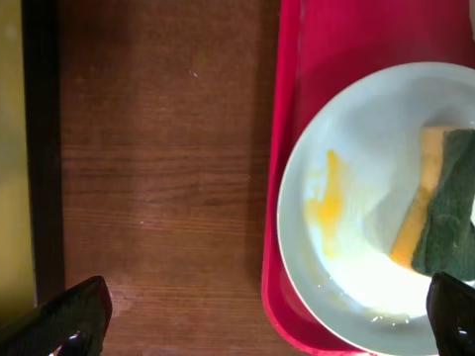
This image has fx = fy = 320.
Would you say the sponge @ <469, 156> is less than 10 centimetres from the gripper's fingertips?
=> no
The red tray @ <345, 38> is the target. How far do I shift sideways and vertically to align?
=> 4.9 centimetres right / 6.3 centimetres up
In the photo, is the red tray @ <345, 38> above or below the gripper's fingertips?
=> above
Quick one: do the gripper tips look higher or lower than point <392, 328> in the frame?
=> higher
